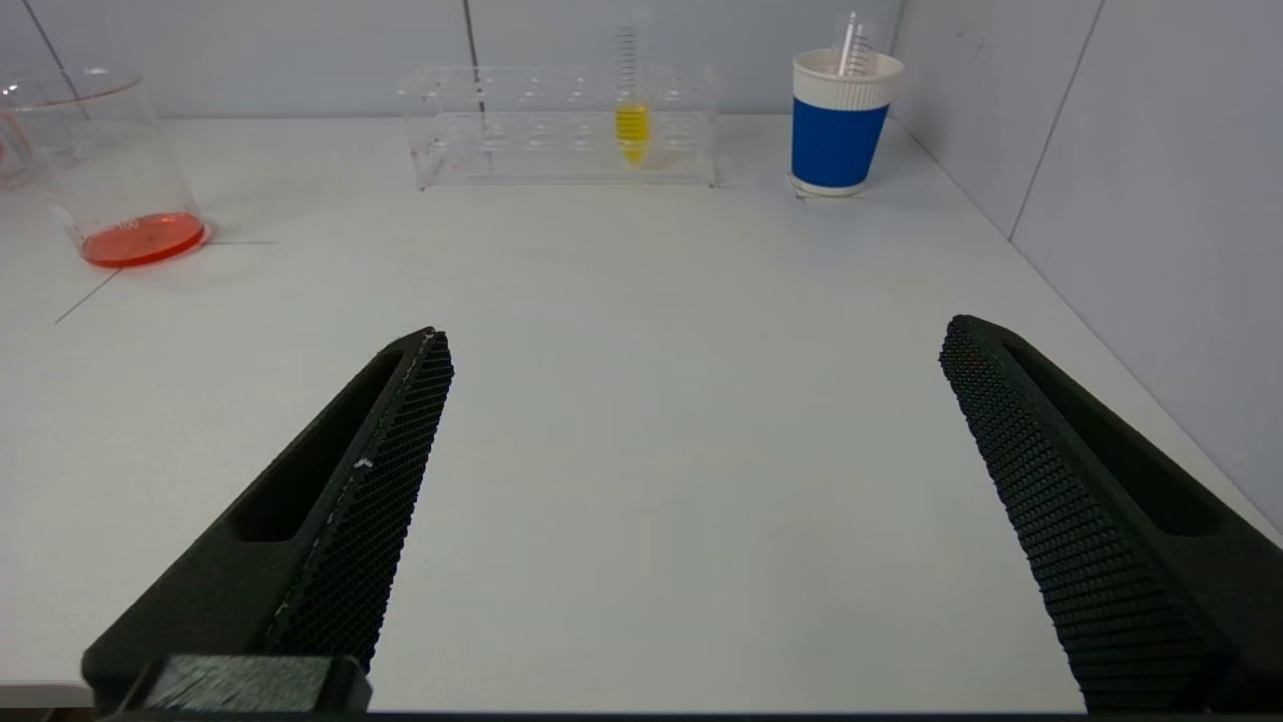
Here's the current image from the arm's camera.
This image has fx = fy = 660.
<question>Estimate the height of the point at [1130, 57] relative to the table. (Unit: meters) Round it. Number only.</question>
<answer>0.13</answer>
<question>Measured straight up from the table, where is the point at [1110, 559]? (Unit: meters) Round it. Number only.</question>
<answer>0.15</answer>
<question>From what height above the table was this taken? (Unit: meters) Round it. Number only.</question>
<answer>0.21</answer>
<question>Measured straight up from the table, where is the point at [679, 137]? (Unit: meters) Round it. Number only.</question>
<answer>0.03</answer>
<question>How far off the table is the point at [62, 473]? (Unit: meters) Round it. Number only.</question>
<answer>0.00</answer>
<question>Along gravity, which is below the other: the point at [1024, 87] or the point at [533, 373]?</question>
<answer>point at [533, 373]</answer>
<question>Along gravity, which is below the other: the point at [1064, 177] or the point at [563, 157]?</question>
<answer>point at [563, 157]</answer>
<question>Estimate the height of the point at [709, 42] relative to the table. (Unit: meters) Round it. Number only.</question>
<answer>0.06</answer>
